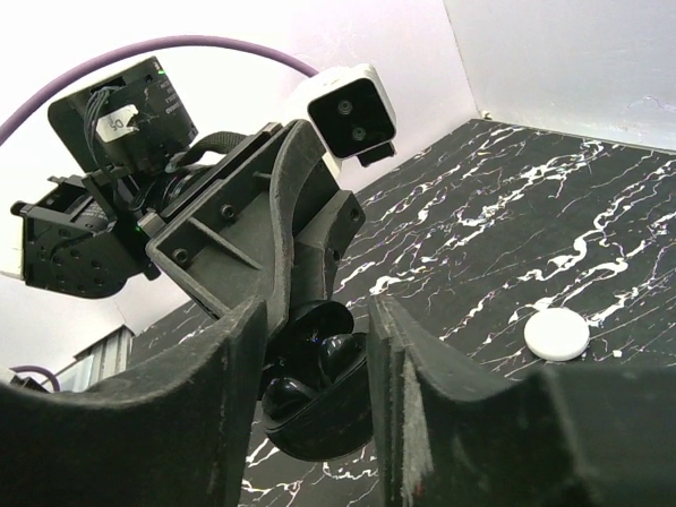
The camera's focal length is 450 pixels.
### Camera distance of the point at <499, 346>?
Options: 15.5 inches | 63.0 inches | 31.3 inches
15.5 inches

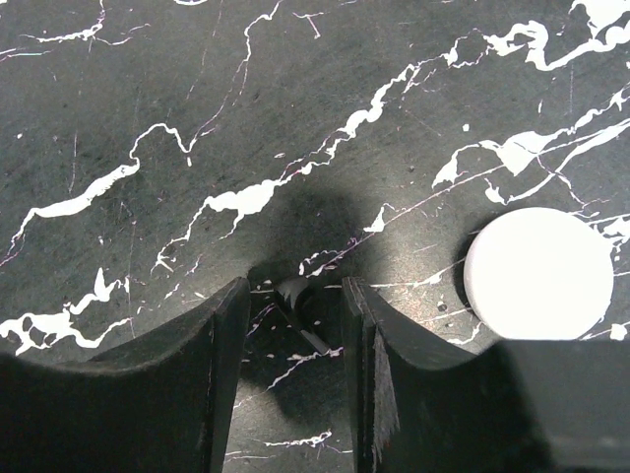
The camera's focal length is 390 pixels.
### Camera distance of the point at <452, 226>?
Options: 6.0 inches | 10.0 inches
6.0 inches

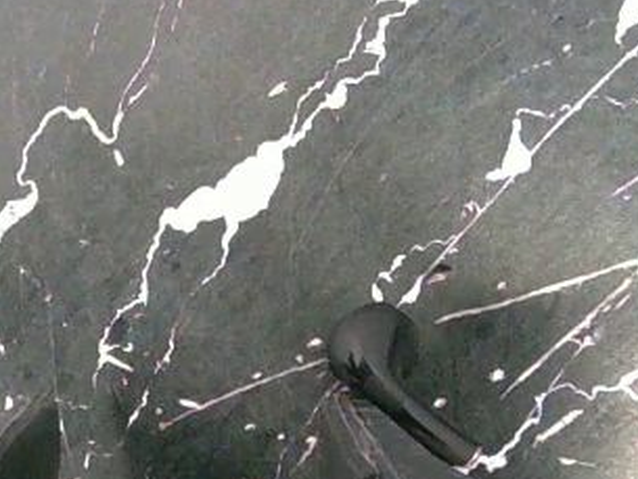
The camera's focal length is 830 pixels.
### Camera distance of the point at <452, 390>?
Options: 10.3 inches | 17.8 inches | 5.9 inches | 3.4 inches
5.9 inches

